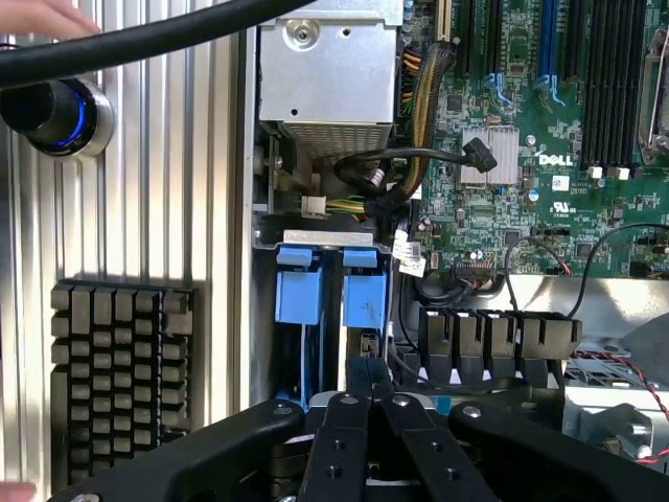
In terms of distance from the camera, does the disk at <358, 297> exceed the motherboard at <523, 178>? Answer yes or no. no
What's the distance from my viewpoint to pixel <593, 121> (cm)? 32.1
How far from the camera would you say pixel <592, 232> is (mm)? 333
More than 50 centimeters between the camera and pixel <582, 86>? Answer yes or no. no
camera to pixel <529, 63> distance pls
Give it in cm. 32.4
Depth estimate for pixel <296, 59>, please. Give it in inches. 7.4
